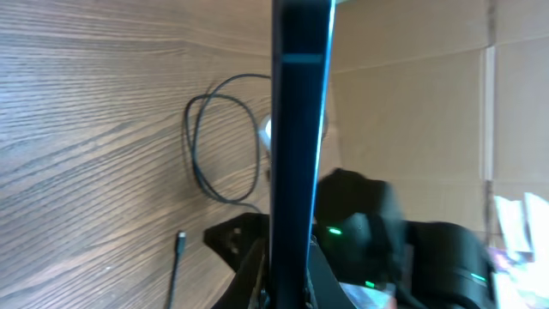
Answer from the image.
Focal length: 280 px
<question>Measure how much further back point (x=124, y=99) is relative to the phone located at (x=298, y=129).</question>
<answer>27.5 cm</answer>
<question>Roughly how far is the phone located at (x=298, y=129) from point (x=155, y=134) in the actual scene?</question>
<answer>35.1 cm</answer>
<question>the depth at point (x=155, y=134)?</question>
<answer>36.7 cm</answer>
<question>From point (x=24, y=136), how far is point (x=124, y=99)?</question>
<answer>10.7 cm</answer>
